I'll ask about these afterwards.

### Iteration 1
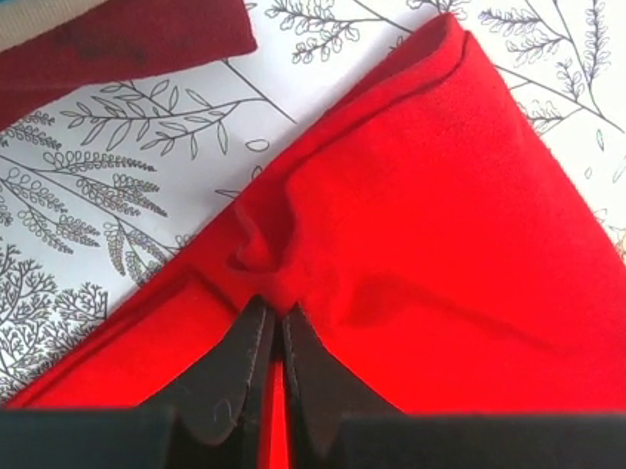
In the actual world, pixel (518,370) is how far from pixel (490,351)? About 1.5 cm.
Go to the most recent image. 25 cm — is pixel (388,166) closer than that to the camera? Yep.

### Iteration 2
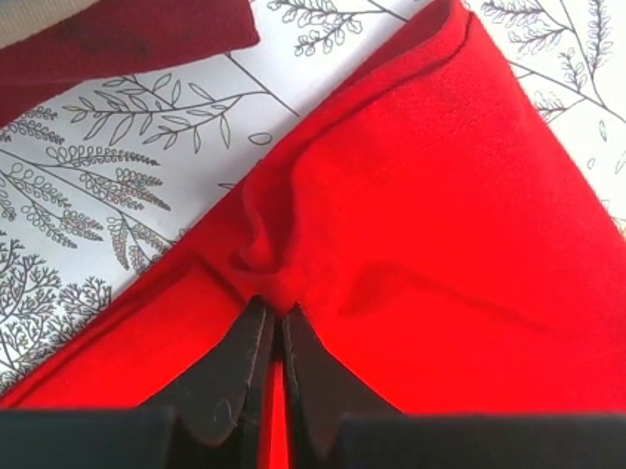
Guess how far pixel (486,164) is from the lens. About 16.9 cm.
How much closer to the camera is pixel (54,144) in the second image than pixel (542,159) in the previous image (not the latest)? 2.4 cm.
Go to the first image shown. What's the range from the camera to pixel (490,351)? About 20.0 cm.
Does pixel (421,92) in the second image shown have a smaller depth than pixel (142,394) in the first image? Yep.
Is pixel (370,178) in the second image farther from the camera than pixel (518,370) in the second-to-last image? Nope.
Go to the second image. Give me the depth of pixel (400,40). About 15.3 cm.
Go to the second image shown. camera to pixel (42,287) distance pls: About 16.8 cm.
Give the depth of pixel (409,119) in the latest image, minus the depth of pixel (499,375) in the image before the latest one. -4.6 cm.
